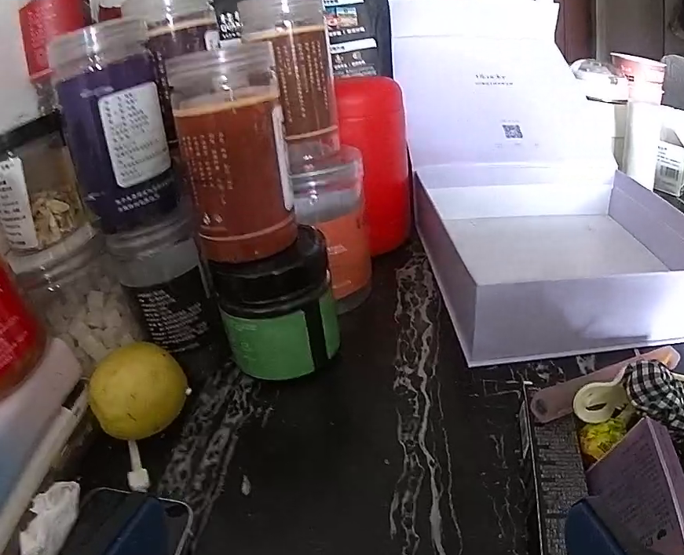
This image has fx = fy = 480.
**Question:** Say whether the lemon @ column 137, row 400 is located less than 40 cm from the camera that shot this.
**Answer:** yep

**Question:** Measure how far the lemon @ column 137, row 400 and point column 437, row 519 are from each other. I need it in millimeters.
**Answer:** 164 mm

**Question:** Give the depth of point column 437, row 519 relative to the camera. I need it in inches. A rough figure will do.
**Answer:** 8 in

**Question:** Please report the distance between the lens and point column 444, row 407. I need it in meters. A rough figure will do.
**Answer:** 0.26 m

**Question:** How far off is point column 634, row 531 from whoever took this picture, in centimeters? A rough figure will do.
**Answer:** 14 cm

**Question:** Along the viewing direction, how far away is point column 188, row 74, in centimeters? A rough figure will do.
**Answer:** 21 cm

